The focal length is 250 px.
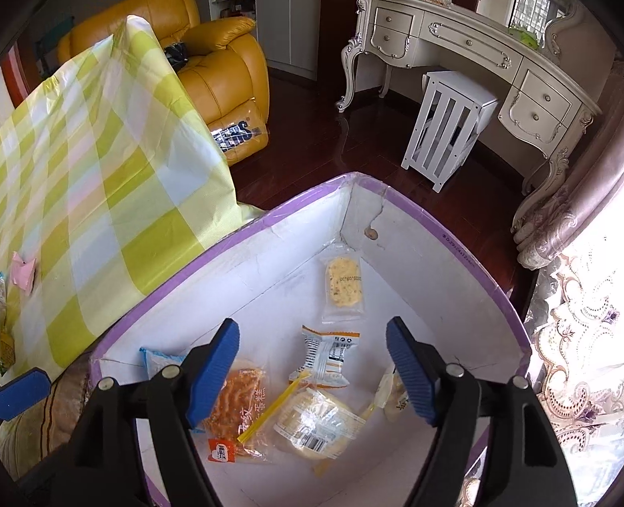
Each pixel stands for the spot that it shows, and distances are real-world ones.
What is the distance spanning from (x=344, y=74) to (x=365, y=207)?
1.36 m

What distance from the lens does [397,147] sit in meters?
1.15

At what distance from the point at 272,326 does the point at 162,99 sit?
25.3 cm

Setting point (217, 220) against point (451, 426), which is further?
point (217, 220)

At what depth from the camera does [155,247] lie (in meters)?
0.15

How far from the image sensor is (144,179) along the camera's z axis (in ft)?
0.58

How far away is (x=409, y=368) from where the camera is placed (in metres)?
0.08

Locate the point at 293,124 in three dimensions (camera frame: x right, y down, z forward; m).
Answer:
(-0.100, -0.704, 1.215)

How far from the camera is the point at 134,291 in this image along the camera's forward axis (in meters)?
0.13

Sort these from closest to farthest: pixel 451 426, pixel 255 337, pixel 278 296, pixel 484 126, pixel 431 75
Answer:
pixel 451 426
pixel 255 337
pixel 278 296
pixel 431 75
pixel 484 126

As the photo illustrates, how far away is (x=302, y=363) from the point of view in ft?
0.78

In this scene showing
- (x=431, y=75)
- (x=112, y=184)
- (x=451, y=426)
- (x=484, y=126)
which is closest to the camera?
(x=451, y=426)

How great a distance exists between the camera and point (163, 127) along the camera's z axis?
16.7 centimetres

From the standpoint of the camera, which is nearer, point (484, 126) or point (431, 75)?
point (431, 75)

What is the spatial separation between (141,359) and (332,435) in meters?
0.19

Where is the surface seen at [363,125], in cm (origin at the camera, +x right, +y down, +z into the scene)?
(28.9, -72.4, 124.3)

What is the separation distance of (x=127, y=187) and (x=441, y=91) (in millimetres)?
949

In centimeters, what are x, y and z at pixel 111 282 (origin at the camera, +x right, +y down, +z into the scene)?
(-14.3, 2.0, 13.2)

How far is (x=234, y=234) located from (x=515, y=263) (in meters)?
1.17

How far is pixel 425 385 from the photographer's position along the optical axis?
67 mm

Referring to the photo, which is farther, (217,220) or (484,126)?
(484,126)

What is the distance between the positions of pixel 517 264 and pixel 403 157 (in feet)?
2.48

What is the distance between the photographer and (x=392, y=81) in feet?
4.29
